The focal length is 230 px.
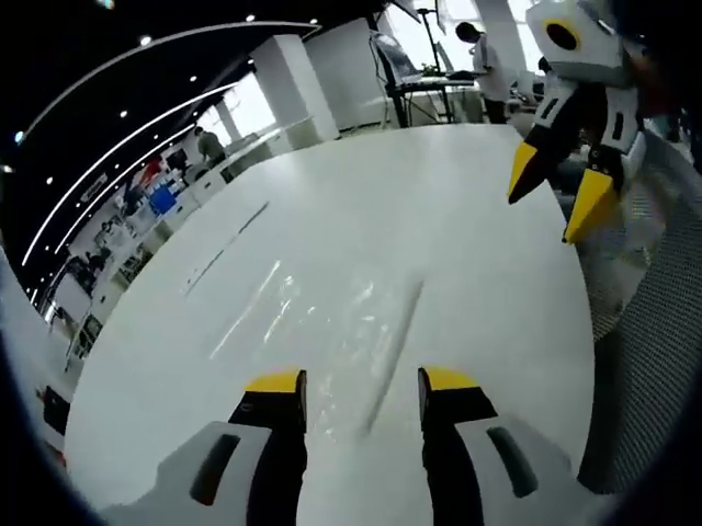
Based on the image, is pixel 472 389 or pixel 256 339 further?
pixel 256 339

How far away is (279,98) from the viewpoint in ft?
11.519

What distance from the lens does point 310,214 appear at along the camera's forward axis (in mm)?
404

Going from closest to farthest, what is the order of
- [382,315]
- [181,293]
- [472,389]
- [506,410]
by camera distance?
[472,389], [506,410], [382,315], [181,293]

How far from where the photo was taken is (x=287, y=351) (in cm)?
21.3

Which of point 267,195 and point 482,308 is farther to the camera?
point 267,195

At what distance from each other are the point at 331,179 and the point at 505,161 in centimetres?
37.7

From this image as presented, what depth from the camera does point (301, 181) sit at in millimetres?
567

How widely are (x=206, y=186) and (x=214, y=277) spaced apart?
7.332ft

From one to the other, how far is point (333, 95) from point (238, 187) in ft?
15.336

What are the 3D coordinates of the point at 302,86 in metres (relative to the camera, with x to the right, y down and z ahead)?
(-1.027, -3.303, 3.291)

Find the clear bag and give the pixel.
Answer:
(351, 329)

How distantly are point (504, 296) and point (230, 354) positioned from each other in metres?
0.296

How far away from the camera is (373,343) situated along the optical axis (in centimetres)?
19.4

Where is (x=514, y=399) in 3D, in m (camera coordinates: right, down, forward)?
(0.114, 0.098, 0.118)

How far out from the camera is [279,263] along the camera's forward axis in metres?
0.326

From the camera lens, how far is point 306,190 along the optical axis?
0.503 m

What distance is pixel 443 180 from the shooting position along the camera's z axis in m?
0.357
